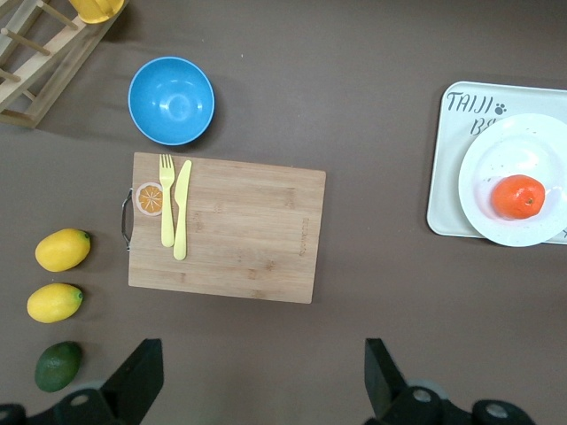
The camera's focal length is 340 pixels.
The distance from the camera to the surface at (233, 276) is 24.0 inches.
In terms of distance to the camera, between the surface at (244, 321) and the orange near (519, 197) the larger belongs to the surface at (244, 321).
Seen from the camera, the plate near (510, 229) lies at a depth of 24.2 inches.
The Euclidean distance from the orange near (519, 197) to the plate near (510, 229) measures 3.7 inches.
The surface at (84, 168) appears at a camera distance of 23.5 inches.
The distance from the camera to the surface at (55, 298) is 22.8 inches.
